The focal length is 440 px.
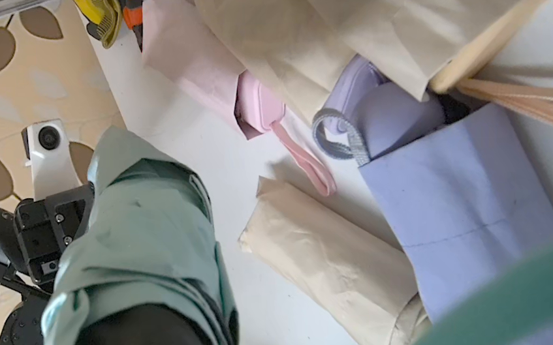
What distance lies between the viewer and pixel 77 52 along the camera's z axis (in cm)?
82.4

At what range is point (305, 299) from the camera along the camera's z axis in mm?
423

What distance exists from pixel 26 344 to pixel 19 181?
1.400 ft

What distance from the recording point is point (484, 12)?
0.186 m

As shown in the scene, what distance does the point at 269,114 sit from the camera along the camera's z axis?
0.340 m

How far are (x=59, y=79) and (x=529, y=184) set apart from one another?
0.803 metres

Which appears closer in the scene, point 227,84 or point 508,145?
point 508,145

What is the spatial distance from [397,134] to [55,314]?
0.167 meters

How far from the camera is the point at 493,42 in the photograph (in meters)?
0.205

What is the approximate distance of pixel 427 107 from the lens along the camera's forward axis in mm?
219

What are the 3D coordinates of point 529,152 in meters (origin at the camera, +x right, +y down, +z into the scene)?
(0.101, -0.006, 0.228)

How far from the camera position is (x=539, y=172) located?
22.7 cm

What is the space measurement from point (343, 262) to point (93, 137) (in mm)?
659

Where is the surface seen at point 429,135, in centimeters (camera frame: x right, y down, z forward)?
(5.8, -1.3, 20.6)

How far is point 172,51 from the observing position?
0.373 metres

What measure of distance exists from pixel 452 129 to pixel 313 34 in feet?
0.272

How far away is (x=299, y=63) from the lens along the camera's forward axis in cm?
24.9

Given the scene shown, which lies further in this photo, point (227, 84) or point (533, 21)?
point (227, 84)

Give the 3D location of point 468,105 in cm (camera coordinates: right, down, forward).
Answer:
(7.8, -2.6, 22.9)

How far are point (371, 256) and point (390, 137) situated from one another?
0.329ft
